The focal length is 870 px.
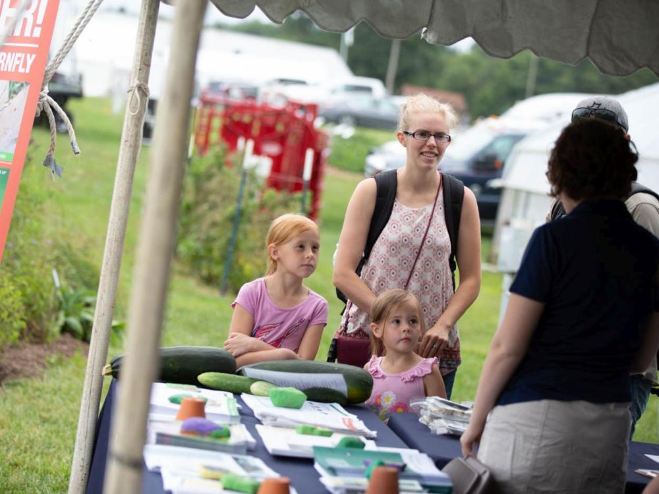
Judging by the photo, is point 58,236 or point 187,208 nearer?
point 58,236

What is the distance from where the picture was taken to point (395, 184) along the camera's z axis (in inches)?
164

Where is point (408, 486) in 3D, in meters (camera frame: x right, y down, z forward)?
(0.24, 0.71, 2.56)

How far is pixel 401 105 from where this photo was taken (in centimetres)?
422

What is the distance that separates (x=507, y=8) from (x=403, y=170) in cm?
103

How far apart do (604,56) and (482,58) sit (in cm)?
7569

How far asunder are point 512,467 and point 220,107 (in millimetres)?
14743

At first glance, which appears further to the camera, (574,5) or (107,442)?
(574,5)

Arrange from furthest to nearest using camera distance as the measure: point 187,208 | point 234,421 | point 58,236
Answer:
point 187,208, point 58,236, point 234,421

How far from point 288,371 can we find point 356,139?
2685 cm

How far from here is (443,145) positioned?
4078 mm

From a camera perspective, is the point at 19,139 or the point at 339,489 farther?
the point at 19,139

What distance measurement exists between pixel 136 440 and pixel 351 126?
110 ft

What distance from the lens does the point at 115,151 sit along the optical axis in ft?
72.2

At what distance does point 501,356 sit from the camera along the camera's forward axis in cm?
266

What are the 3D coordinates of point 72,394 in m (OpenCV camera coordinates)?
(-1.98, 1.14, 6.69)

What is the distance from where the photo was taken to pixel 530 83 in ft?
216

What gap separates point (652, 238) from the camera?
275 cm

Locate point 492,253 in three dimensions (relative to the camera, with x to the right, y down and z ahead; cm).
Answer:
(317, 13, 1683)

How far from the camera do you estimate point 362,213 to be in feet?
13.5

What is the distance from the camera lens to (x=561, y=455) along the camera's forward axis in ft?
8.60

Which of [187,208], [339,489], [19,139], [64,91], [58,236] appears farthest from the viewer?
[64,91]

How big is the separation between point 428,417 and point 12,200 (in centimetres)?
197
